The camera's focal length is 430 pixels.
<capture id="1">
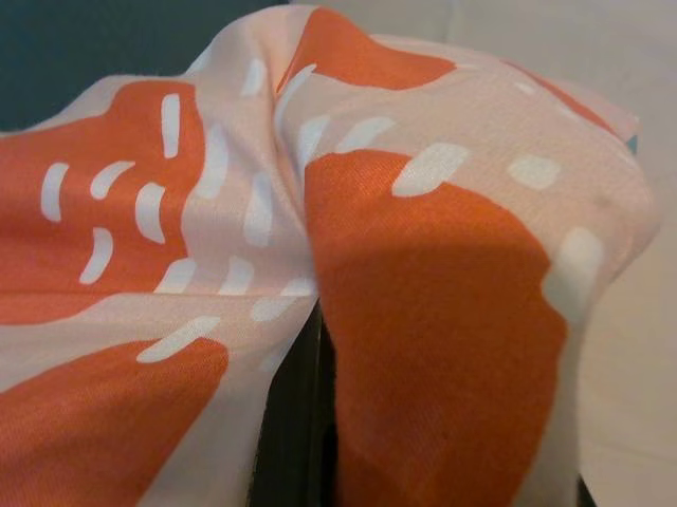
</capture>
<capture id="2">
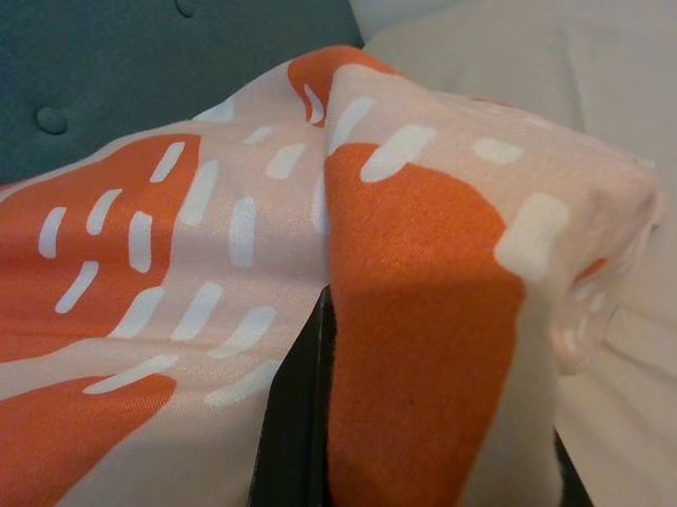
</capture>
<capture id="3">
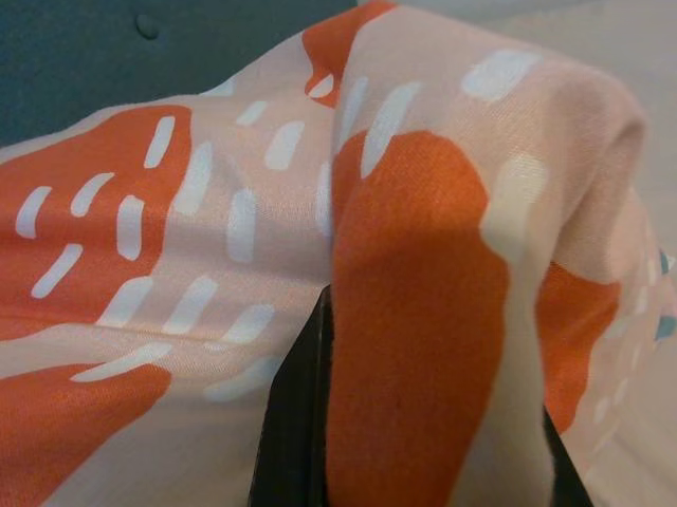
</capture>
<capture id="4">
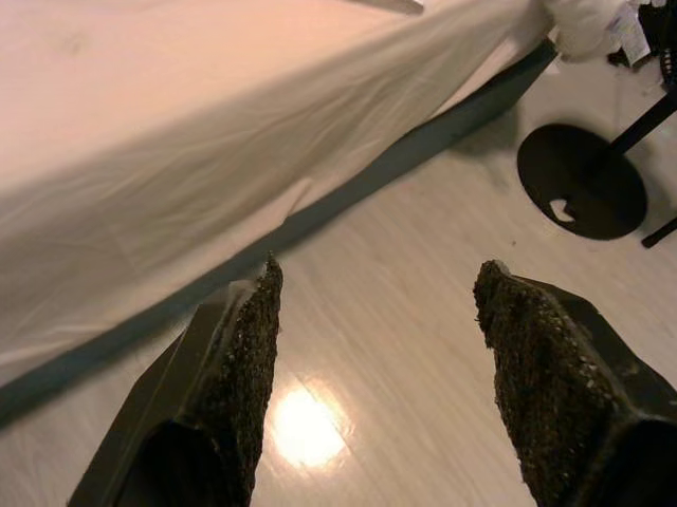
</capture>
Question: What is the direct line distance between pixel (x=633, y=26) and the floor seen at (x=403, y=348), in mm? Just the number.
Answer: 617

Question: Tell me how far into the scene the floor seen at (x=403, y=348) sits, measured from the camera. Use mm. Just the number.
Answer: 774

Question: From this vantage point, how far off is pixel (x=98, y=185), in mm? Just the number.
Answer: 385

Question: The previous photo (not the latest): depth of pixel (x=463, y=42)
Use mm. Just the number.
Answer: 73

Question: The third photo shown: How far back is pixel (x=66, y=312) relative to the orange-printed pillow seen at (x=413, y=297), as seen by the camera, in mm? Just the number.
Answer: 51

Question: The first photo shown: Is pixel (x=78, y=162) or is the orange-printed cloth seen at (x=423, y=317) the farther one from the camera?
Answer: pixel (x=78, y=162)

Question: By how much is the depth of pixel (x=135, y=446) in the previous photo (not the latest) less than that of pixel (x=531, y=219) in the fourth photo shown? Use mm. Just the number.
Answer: 853

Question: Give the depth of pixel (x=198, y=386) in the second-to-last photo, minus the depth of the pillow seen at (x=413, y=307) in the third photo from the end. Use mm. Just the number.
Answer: 35

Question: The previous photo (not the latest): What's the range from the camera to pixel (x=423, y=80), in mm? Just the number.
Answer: 72

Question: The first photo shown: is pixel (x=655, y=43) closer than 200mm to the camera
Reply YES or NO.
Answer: NO

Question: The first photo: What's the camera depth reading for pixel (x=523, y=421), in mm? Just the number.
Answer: 60

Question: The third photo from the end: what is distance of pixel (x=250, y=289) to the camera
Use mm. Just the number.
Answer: 114

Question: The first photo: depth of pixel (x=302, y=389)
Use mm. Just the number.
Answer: 66

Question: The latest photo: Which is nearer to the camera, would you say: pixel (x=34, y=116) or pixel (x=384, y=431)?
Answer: pixel (x=34, y=116)

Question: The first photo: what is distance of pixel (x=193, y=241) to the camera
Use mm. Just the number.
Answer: 117

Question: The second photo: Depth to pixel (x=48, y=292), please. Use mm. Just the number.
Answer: 131

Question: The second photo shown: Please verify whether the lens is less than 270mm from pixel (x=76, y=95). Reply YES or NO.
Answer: NO

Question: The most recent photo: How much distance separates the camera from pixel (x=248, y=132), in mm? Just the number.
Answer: 454

